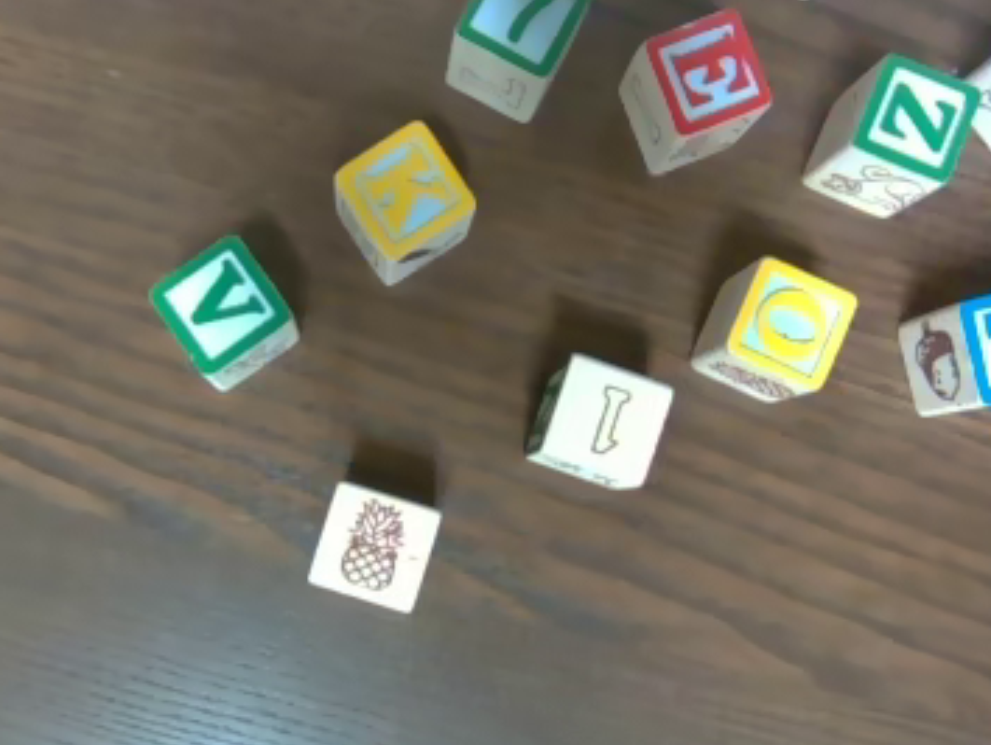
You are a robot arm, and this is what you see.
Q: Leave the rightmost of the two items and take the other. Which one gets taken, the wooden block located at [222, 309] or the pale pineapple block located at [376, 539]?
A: the wooden block
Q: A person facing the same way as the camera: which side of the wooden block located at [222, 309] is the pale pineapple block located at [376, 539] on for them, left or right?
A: right
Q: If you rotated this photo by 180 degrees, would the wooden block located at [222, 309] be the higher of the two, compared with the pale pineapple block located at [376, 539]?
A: no
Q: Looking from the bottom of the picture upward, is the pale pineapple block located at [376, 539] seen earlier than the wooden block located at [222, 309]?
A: yes
